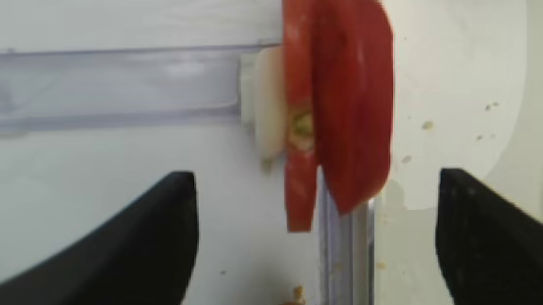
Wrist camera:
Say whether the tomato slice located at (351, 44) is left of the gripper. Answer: no
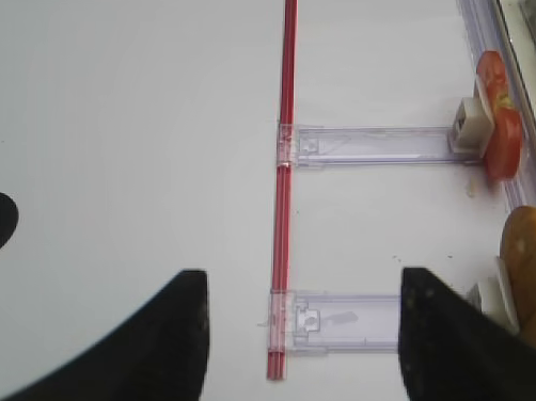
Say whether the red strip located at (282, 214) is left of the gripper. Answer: yes
